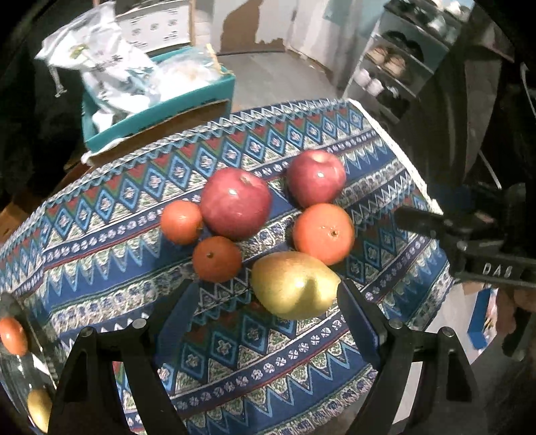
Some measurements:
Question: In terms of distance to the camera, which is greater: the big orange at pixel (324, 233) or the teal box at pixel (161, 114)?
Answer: It would be the teal box.

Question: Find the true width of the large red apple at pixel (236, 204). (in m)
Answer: roughly 0.067 m

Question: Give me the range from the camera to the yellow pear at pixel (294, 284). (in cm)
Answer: The camera is 15.3 cm from the yellow pear at pixel (294, 284).

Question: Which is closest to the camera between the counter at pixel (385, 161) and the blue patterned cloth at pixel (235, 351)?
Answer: Should be the blue patterned cloth.

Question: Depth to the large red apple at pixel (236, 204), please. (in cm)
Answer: It's about 17.4 cm away.

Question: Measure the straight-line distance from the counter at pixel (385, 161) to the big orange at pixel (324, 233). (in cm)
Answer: Straight line: 22.2 cm.

